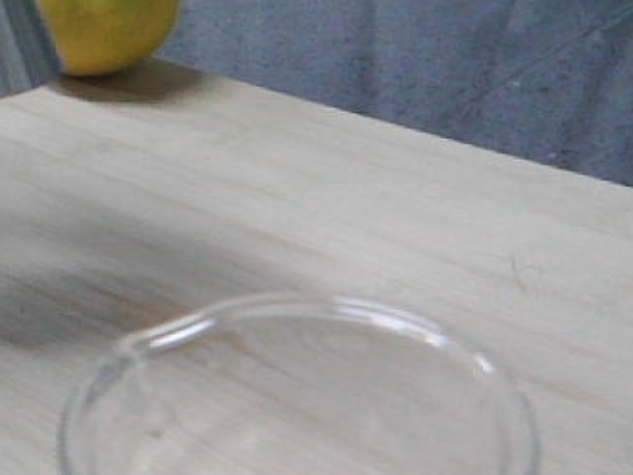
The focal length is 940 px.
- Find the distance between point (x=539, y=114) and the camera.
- That's 0.412 meters.
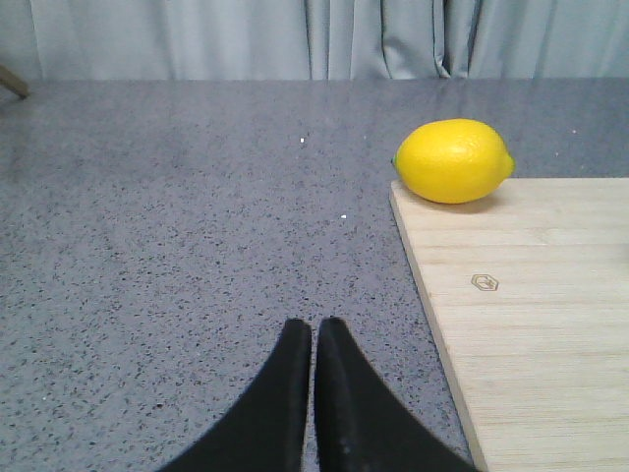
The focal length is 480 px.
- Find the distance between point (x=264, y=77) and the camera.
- That's 0.698 meters.
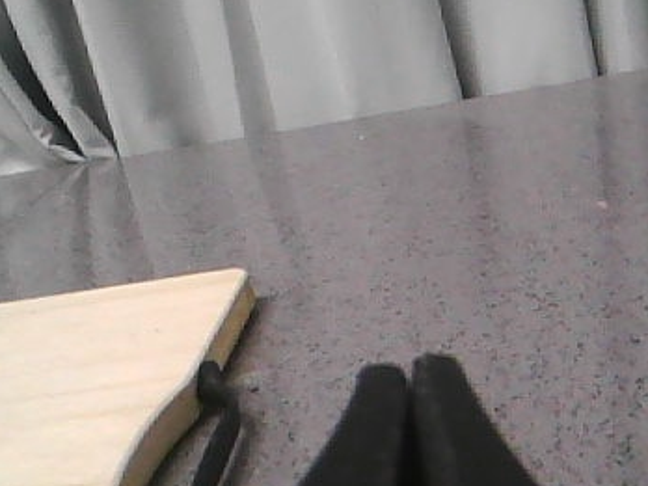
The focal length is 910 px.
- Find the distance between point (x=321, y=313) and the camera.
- That's 0.416 meters.
